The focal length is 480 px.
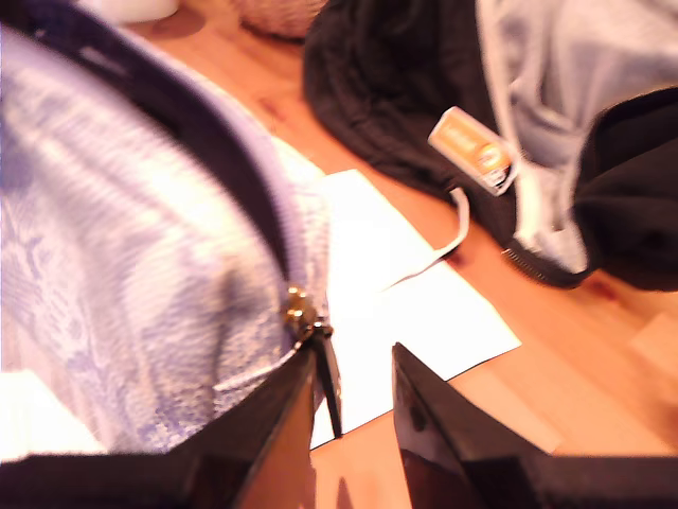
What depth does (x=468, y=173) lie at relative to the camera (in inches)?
16.36

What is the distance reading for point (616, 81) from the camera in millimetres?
366

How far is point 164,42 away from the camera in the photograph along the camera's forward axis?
582 millimetres

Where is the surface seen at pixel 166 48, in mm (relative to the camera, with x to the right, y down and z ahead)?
(-213, -248, 573)

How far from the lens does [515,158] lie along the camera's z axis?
1.332 ft

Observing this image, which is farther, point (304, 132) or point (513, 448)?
point (304, 132)

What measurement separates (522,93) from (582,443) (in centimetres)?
28.9

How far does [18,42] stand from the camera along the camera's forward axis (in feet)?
0.362

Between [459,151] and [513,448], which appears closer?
[513,448]

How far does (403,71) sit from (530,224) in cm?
22.1

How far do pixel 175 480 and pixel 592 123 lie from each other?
40.5 cm

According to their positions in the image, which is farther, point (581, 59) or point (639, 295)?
point (581, 59)

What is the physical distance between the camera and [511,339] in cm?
30.1

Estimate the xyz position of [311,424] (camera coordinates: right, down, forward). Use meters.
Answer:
(-0.009, 0.042, 0.119)

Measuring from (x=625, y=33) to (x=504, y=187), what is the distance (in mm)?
142

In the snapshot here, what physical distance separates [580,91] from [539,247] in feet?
0.458

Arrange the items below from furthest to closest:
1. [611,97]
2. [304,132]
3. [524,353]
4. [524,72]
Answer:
[304,132] > [524,72] > [611,97] > [524,353]

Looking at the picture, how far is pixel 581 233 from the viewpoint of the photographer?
1.131ft

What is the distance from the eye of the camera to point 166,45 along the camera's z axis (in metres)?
0.580

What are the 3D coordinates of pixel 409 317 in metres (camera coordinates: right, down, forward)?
(0.041, 0.039, 0.307)

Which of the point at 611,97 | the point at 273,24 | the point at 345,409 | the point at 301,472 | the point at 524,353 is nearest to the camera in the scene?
the point at 301,472

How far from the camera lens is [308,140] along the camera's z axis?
45.0cm

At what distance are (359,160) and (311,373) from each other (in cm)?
34.0
